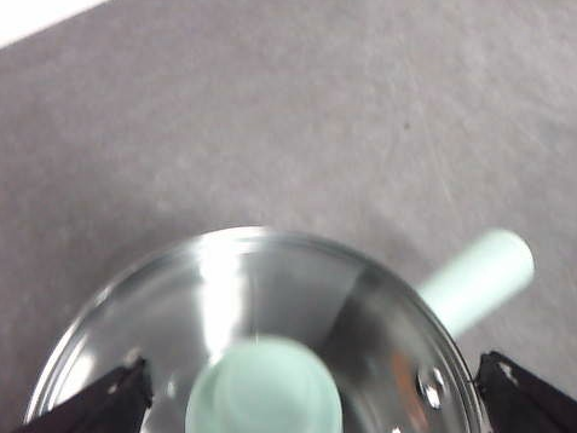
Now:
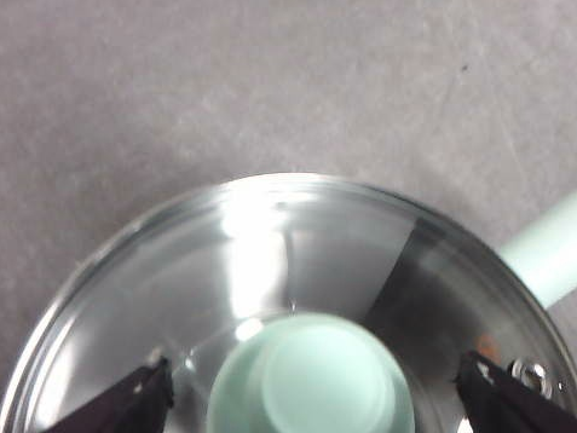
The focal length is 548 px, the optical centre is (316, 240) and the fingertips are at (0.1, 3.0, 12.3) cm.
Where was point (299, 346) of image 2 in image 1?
[255, 361]
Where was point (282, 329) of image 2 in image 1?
[243, 350]
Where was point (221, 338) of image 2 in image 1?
[196, 363]
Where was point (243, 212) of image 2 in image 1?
[214, 261]
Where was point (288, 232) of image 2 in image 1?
[252, 278]
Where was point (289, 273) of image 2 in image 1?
[254, 311]
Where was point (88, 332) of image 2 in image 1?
[90, 361]
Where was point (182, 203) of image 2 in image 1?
[160, 255]
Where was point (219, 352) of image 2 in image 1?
[196, 374]
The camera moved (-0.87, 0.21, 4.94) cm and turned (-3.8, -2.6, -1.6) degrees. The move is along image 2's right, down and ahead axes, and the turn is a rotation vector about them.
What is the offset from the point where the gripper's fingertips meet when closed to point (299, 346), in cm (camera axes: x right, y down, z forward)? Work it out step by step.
Same point in image 1: (255, 361)
Lens distortion: small
Corrected for the turn = (255, 361) rotated by (3.8, 2.6, 1.6) degrees = (278, 322)
Disparity in y = 322 − 346 = -24 px
Pixels from centre = 322 − 240 = 82 px
Depth = (focal length × move down − pixels from centre × move ahead) / disparity = (548 × 0.21 − 82 × 4.94) / (-24) = (115.08 − 405.08) / (-24) = -290 / (-24) = 12.1 cm
Right of the camera = (x − centre x) × depth / focal length = (299 − 316) × 12.1 / 548 = -0.4 cm
Down from the camera = (y − centre y) × depth / focal length = (346 − 240) × 12.1 / 548 = 2.3 cm
From the fingertips = (right, down, depth) − fingertips = (-0.4, 2.3, 12.1) − (0.1, 3.0, 12.3) = (-0.5, -0.7, -0.2) cm
Between the fingers? yes
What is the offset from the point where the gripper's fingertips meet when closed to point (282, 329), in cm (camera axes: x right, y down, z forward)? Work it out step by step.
Same point in image 1: (243, 350)
Lens distortion: small
Corrected for the turn = (243, 350) rotated by (3.8, 2.6, 1.6) degrees = (266, 310)
Disparity in y = 310 − 329 = -19 px
Pixels from centre = 310 − 240 = 70 px
Depth = (focal length × move down − pixels from centre × move ahead) / disparity = (548 × 0.21 − 70 × 4.94) / (-19) = (115.08 − 345.8) / (-19) = -230.72 / (-19) = 12.1 cm
Right of the camera = (x − centre x) × depth / focal length = (282 − 316) × 12.1 / 548 = -0.8 cm
Down from the camera = (y − centre y) × depth / focal length = (329 − 240) × 12.1 / 548 = 2.0 cm
From the fingertips = (right, down, depth) − fingertips = (-0.8, 2.0, 12.1) − (0.1, 3.0, 12.3) = (-0.9, -1.0, -0.2) cm
Between the fingers? yes
